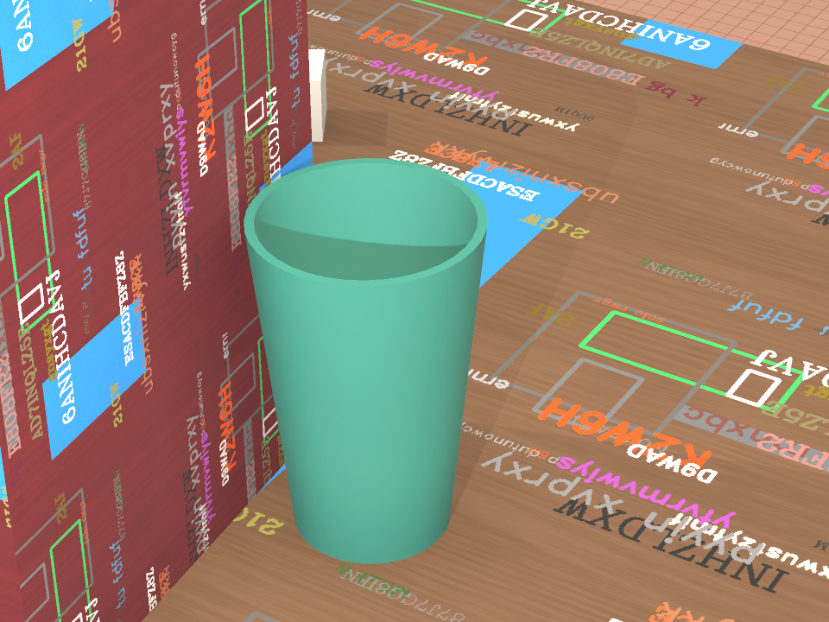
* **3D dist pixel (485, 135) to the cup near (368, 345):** 0.301 m
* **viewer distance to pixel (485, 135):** 0.925 m
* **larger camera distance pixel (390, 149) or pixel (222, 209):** Pixel (390, 149)
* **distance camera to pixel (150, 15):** 0.590 m
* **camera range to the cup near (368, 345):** 0.639 m
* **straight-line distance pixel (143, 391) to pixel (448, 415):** 0.096 m
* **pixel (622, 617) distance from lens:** 0.675 m
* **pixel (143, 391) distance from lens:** 0.639 m
